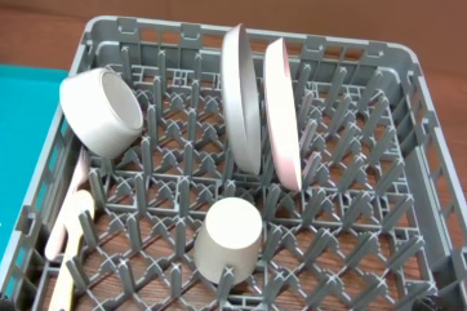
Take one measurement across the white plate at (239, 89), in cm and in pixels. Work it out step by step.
Physical size ≈ 16.1 cm
Opposite edges: (233, 29), (247, 172)
Size in the image = √((247 − 233)² + (172 − 29)²) = 144 px
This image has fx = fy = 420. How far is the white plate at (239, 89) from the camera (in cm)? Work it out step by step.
Depth = focal length × physical size ÷ size in the image = 420 × 16.1 ÷ 144 = 47.0 cm
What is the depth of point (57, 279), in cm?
47.9
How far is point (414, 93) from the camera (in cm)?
59.9
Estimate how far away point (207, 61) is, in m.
0.662
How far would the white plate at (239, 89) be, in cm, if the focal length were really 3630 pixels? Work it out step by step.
Depth = focal length × physical size ÷ size in the image = 3630 × 16.1 ÷ 144 = 405.9 cm
